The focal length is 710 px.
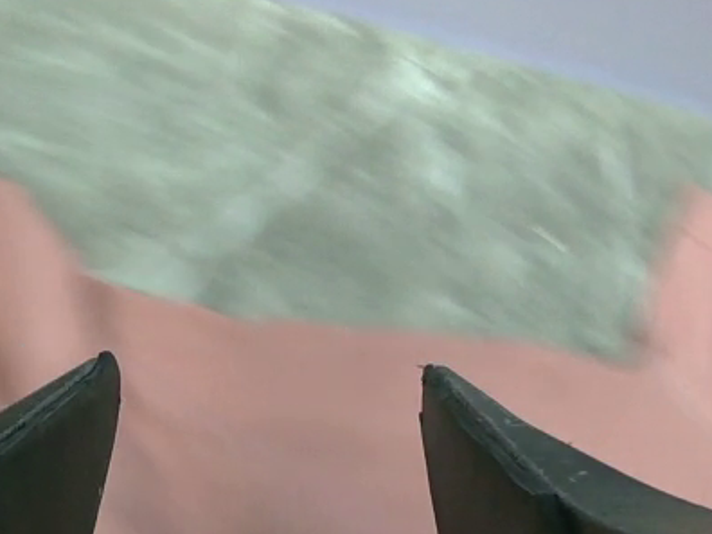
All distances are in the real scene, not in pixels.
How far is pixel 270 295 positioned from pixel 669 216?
224 millimetres

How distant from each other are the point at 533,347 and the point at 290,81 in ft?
0.565

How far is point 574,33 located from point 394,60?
0.090 m

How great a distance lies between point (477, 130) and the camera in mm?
366

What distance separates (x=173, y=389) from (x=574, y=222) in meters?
0.218

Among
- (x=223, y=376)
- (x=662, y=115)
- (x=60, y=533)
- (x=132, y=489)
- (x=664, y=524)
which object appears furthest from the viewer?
(x=662, y=115)

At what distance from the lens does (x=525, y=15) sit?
1.153ft

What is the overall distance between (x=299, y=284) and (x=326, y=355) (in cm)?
3.3

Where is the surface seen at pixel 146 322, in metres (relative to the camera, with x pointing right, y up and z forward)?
(-0.088, -0.023, 0.288)

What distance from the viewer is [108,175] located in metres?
0.299

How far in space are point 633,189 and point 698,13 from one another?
9.0 centimetres

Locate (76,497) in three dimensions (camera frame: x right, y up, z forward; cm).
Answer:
(-4.9, -4.0, 11.8)

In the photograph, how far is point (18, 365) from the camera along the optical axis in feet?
0.875

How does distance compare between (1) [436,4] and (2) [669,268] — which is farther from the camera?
(2) [669,268]

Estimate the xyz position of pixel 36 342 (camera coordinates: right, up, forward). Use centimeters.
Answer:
(-12.8, -3.0, 27.1)

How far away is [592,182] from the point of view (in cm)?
38.0

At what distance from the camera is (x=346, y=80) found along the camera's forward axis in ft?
1.145

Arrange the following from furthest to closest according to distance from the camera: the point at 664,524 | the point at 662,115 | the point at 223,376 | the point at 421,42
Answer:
1. the point at 662,115
2. the point at 421,42
3. the point at 223,376
4. the point at 664,524

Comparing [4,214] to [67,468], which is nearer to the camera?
[67,468]

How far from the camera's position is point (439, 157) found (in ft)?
1.163

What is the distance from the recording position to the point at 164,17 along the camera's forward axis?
327 mm

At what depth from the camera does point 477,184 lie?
358 millimetres

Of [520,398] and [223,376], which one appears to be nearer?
[223,376]
